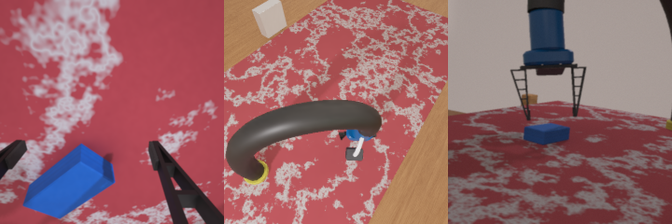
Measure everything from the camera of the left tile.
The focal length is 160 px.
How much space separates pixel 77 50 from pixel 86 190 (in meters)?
0.118

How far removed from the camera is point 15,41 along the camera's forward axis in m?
0.098

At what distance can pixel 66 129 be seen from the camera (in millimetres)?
137

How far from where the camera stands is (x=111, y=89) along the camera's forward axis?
123 mm

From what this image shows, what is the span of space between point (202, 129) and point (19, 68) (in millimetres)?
162

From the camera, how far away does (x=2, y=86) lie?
0.112 m

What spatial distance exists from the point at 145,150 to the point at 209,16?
11.9cm

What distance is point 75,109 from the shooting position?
0.128 metres

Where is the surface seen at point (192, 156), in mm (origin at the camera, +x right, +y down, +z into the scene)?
(88, 48, 176)

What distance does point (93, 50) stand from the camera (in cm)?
10.6

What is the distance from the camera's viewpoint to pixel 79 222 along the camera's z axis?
220 millimetres

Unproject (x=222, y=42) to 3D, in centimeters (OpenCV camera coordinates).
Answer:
(7.7, -4.9, 11.4)

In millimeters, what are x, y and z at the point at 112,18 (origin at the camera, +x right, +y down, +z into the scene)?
(0, -56, 98)

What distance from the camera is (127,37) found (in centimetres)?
10.5

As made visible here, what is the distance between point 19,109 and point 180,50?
0.123 m

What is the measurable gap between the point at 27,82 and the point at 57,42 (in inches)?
1.37

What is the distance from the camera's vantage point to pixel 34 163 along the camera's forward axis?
6.01 inches
